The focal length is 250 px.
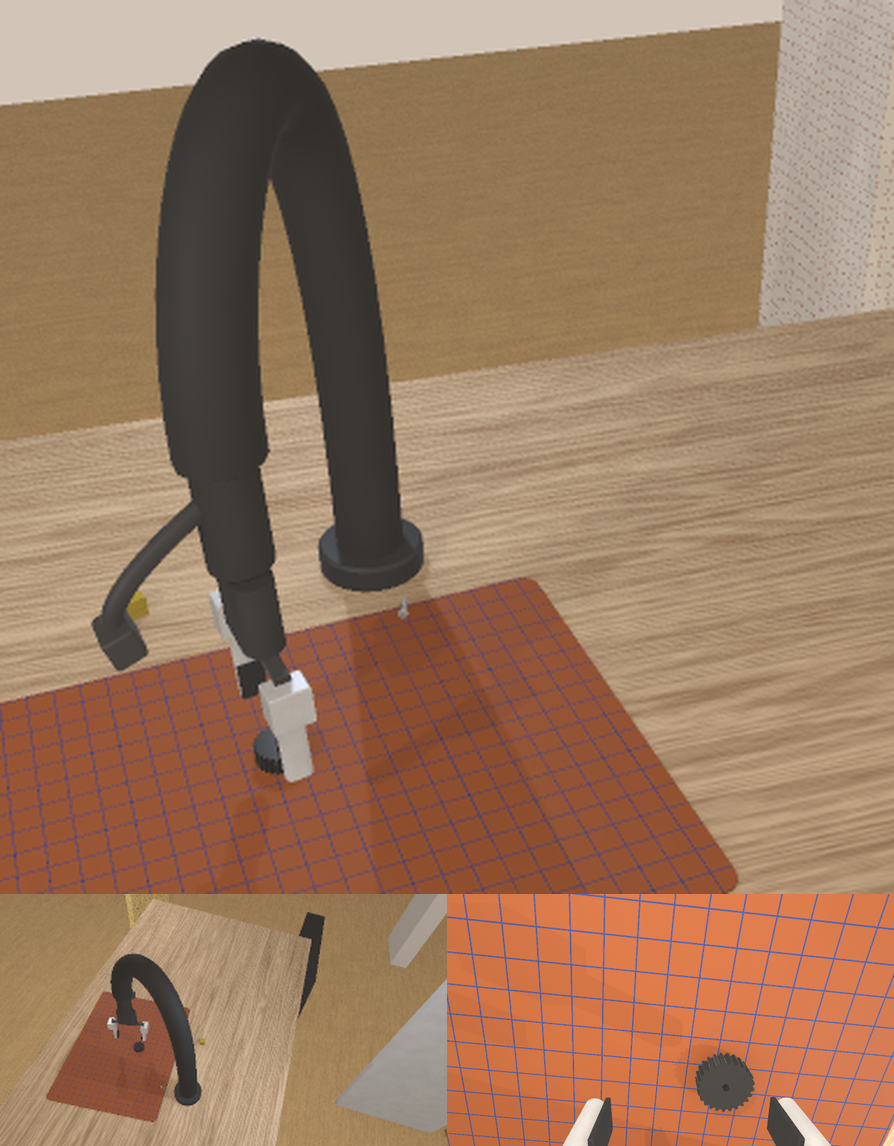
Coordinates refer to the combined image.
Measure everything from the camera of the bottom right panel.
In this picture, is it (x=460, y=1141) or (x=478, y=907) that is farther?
(x=460, y=1141)

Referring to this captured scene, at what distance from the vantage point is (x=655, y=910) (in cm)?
14.3

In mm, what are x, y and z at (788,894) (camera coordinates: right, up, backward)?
(67, 71, -140)

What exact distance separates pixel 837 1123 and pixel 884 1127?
3.7cm

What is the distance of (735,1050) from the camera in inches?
6.71

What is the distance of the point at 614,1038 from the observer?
0.552 ft

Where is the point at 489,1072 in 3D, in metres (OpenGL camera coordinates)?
(-0.129, -0.037, -0.177)

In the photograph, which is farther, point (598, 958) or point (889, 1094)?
point (889, 1094)

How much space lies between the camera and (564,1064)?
17.4cm

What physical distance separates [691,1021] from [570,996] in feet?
0.262

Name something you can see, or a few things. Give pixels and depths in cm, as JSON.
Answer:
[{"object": "gear", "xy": [721, 1075], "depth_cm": 16.1}]

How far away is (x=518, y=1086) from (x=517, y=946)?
0.099 m

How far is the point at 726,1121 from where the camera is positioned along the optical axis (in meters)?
0.189

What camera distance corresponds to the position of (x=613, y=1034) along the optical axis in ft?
0.548

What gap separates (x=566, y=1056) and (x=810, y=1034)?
0.168 metres

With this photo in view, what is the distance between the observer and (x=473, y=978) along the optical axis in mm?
156

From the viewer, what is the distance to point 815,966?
0.153 m

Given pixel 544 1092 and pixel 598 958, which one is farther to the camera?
pixel 544 1092
